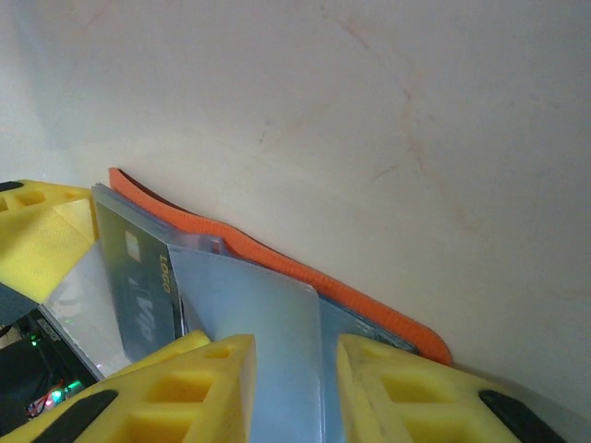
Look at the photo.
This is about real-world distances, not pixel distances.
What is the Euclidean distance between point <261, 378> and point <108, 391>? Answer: 5.9 cm
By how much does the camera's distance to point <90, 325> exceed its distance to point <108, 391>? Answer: 20.1 cm
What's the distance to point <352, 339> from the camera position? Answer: 8.6 cm
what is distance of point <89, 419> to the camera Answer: 5.7 cm
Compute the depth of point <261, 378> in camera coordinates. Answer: 11.5 cm
